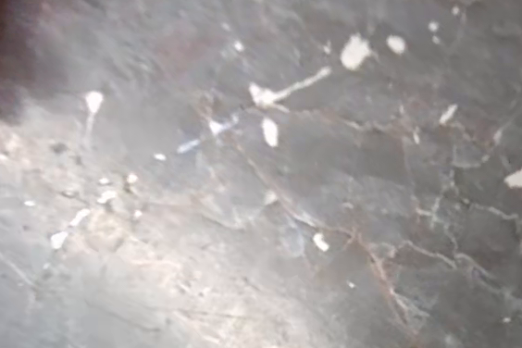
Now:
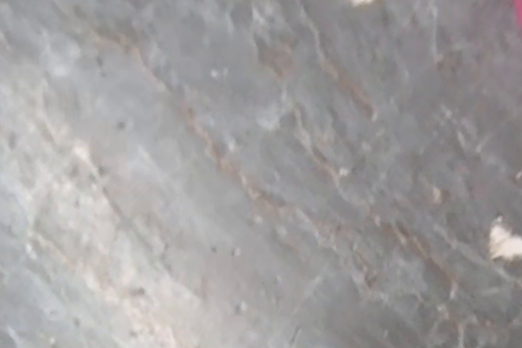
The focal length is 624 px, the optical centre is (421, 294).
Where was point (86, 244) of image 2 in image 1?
out of view
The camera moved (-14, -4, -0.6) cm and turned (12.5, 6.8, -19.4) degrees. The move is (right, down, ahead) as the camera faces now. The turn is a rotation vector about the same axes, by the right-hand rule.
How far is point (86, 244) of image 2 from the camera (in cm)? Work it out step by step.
Same point in image 1: out of view, so can't triangulate
Depth ≈ 11.5 cm
